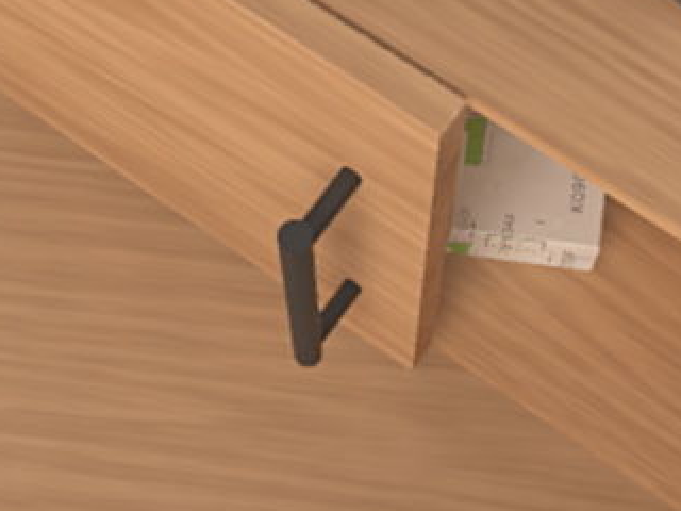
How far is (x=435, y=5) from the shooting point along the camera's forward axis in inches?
16.58

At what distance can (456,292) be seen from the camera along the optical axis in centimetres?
63.2

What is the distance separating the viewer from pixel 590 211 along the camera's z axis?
61.4 centimetres

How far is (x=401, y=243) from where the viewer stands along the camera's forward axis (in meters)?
0.499
